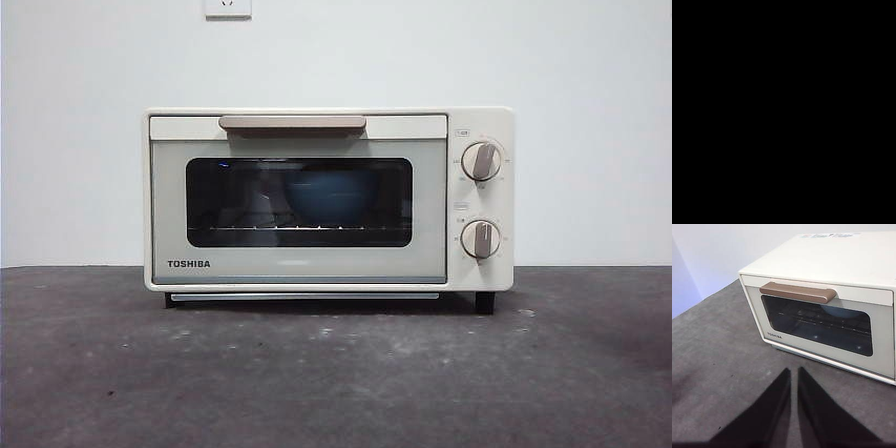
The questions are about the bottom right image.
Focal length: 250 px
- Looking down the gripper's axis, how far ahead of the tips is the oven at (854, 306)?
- 22.8 cm
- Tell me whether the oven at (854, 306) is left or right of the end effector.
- Right
